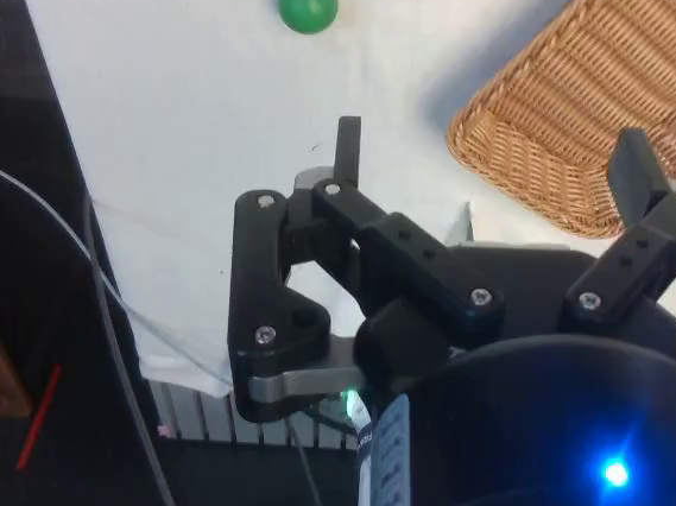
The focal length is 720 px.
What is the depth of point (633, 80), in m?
0.585
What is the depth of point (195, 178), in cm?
69.8
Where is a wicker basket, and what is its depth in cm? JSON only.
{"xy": [654, 51], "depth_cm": 56.7}
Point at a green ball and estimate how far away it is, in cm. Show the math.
Location: (307, 1)
Opposite edges: (278, 3), (338, 3)
Span in pixels = 338 − 278 = 60 px
Actual span ≈ 4.3 cm
Distance = focal length × actual span ÷ span in pixels = 720 × 4.3 ÷ 60 = 51.6 cm
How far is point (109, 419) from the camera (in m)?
1.179
